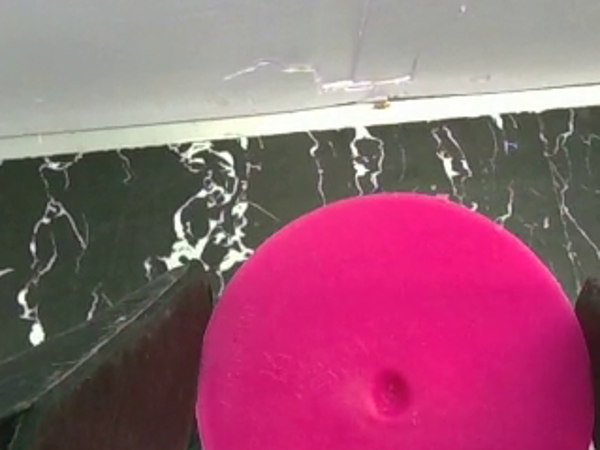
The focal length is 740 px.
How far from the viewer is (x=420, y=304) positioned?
0.140 m

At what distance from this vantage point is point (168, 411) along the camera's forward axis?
0.129 m

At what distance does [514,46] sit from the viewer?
512 mm

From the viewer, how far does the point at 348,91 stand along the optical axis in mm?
539

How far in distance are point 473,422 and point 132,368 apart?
0.204 ft

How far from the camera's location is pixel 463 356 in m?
0.137

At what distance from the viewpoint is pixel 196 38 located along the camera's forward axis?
461mm

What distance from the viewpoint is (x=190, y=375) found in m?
0.140

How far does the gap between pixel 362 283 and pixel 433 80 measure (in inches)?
16.65

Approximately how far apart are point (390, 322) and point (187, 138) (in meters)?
0.407

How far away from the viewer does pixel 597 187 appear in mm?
529

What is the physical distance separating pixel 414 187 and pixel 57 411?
451 mm

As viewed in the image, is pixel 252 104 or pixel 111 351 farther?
pixel 252 104

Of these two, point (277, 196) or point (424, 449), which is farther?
point (277, 196)

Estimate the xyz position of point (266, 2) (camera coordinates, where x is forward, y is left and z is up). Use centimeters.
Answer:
(43.6, 1.9, 13.1)

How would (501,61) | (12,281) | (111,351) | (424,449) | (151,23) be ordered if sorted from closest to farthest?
(111,351)
(424,449)
(151,23)
(12,281)
(501,61)

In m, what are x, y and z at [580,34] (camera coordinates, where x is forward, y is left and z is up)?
(0.509, -0.203, 0.138)

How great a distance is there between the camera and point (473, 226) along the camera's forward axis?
143 mm

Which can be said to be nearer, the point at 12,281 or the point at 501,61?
the point at 12,281

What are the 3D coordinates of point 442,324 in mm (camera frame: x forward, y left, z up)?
(139, -27, -19)

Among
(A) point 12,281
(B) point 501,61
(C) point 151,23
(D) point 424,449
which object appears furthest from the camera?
(B) point 501,61

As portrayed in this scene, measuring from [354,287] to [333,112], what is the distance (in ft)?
1.337

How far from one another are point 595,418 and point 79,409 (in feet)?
0.285
